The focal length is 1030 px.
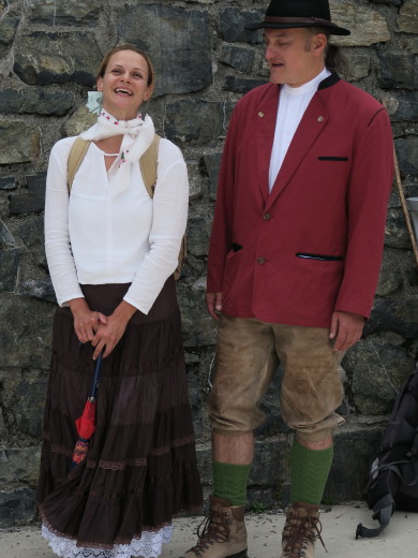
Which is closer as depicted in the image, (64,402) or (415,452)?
(64,402)

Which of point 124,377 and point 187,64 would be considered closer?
point 124,377

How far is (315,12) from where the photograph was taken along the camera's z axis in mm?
2926

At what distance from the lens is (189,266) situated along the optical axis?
11.6 feet

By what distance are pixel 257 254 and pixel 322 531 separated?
109 centimetres

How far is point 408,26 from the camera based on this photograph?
12.3 ft

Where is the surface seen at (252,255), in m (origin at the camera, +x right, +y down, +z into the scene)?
(0.13, -0.07, 3.01)

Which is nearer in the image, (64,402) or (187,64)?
(64,402)

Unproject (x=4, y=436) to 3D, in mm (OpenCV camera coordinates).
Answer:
(-682, 525, 3433)

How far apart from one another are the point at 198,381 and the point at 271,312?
28.1 inches

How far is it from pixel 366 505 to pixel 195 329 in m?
0.92

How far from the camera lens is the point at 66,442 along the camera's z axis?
295 cm

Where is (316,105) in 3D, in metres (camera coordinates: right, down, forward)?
(0.31, -0.50, 2.95)

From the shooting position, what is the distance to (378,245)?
115 inches

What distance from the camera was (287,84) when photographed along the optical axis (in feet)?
9.85

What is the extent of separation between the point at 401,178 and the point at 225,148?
926mm

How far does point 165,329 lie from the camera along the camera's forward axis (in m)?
2.98

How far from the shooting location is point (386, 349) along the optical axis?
381 cm

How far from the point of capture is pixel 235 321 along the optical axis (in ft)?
10.2

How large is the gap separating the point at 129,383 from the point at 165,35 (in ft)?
4.08

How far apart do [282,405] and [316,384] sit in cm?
15
